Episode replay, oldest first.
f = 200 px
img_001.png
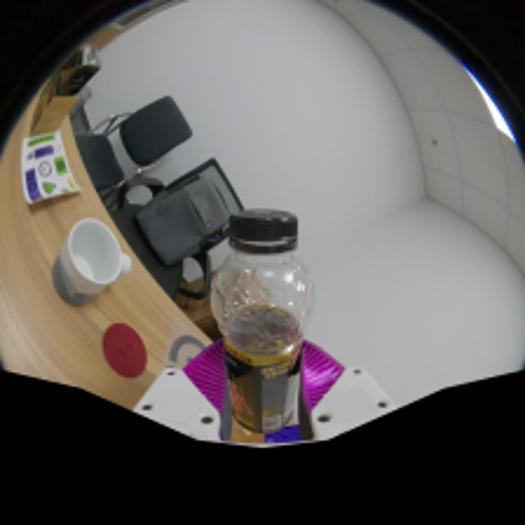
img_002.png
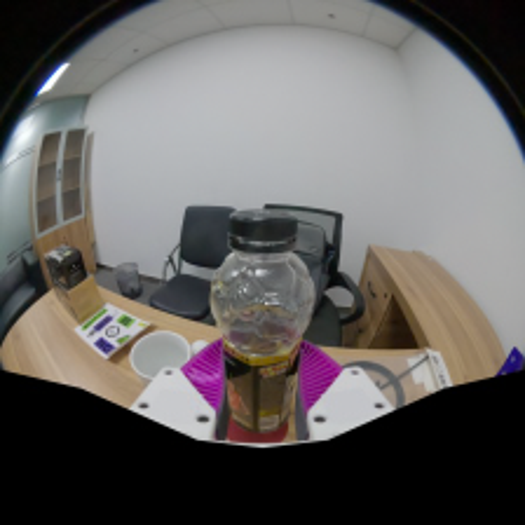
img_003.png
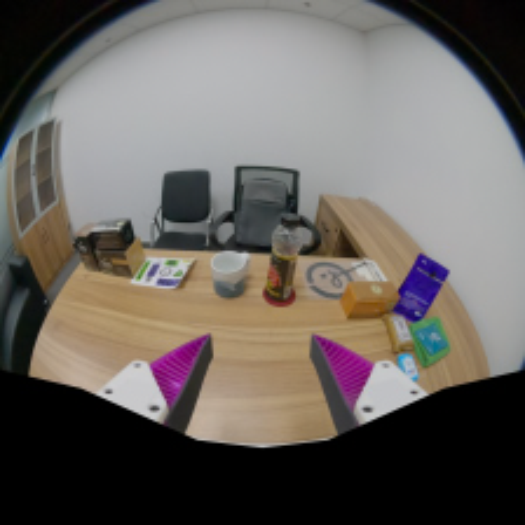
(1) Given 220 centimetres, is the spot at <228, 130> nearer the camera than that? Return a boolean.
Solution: true
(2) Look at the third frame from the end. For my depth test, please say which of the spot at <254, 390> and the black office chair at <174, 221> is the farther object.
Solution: the black office chair at <174, 221>
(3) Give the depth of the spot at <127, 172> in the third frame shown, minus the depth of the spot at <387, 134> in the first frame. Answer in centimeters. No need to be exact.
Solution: 20 centimetres
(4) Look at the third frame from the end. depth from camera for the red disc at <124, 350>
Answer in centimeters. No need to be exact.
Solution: 24 centimetres
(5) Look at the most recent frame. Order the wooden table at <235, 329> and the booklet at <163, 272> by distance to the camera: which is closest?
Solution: the wooden table
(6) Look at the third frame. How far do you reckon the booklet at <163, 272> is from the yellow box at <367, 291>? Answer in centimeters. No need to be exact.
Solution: 59 centimetres
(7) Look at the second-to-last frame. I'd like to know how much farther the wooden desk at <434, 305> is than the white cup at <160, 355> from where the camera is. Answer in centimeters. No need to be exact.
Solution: 22 centimetres
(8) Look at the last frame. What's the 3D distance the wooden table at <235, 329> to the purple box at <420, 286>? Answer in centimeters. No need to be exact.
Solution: 53 centimetres
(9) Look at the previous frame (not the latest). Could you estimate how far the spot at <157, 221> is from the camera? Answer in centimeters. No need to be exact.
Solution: 159 centimetres
